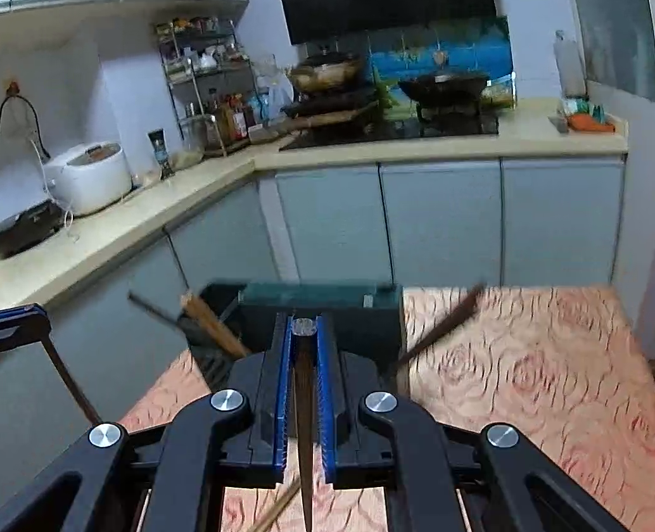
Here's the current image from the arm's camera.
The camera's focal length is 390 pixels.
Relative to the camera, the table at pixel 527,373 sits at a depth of 41.1cm.
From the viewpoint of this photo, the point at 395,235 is 122.4cm away.
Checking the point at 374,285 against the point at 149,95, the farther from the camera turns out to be the point at 149,95.
